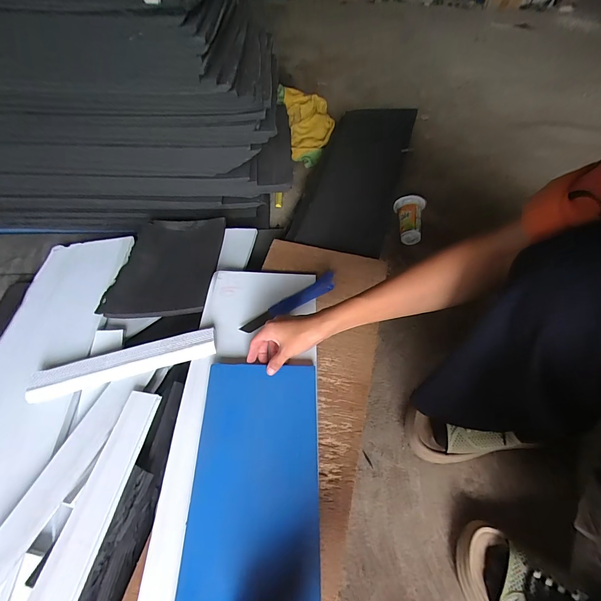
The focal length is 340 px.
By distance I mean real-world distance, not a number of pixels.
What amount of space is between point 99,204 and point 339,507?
73.6 cm

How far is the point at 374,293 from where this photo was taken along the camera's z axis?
1.328ft

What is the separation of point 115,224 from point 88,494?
56.1 cm

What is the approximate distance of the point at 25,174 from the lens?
667mm

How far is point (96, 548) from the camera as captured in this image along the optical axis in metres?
0.382

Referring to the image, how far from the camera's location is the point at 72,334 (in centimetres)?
57.2

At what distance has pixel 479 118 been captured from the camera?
1.013 metres

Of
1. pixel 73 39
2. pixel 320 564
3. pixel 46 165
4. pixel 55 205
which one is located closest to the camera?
pixel 320 564

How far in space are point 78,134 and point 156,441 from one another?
0.531 m

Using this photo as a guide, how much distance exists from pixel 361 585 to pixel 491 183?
0.948 metres

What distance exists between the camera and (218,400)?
475mm

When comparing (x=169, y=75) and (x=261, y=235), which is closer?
(x=169, y=75)

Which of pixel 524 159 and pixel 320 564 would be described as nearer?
pixel 320 564

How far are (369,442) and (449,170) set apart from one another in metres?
0.754

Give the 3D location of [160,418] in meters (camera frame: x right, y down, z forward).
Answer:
(-0.192, 0.162, 0.467)

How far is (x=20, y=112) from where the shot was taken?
556 millimetres

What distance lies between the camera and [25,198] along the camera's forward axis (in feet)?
2.345

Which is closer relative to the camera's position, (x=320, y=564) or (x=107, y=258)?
(x=320, y=564)

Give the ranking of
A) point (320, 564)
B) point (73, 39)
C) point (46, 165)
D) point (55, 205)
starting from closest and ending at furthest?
point (320, 564), point (73, 39), point (46, 165), point (55, 205)

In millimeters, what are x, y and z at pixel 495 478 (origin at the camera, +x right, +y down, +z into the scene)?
(292, 266, 510)

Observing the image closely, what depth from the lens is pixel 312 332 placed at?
432mm

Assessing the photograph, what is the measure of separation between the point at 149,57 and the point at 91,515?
60.9 cm

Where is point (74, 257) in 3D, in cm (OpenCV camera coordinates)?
(-44.9, -8.6, 67.8)
